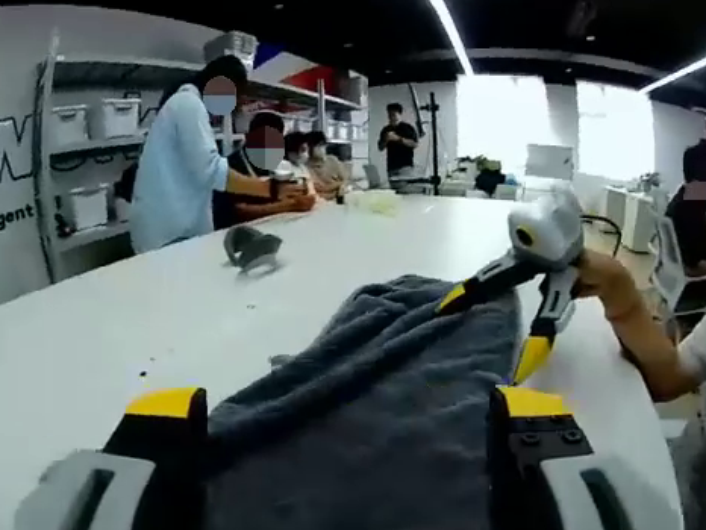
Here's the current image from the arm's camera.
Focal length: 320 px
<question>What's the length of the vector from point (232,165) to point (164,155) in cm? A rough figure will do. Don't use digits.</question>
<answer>Forty-seven centimetres</answer>
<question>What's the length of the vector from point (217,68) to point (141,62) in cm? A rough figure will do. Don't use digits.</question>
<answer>One hundred ten centimetres</answer>
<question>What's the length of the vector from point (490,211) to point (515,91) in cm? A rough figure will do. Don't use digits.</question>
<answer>Four hundred eighty-six centimetres</answer>
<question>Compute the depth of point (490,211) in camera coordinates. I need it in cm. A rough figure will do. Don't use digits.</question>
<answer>One hundred thirty-five centimetres</answer>
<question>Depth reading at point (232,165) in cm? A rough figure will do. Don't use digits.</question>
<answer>One hundred forty-two centimetres</answer>
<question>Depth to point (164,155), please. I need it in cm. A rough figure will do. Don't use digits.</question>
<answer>Ninety-seven centimetres</answer>
